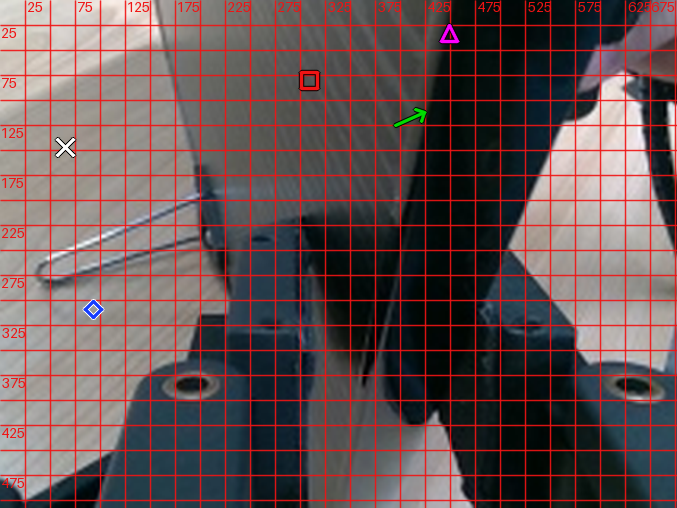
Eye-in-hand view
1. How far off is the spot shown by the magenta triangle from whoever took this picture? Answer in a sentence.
The depth is 2.5 in.
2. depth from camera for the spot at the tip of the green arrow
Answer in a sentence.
It's about 2.7 in away.
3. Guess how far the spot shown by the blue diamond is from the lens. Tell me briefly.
About 10.1 in from the camera.
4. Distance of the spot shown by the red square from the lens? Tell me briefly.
4.2 in, roughly.
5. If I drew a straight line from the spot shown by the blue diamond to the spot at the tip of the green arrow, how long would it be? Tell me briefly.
Best guess: 8.5 in.
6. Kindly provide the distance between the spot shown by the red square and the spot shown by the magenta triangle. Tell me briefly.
Around 1.8 in.
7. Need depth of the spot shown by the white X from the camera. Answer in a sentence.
I'd say 11.9 in.
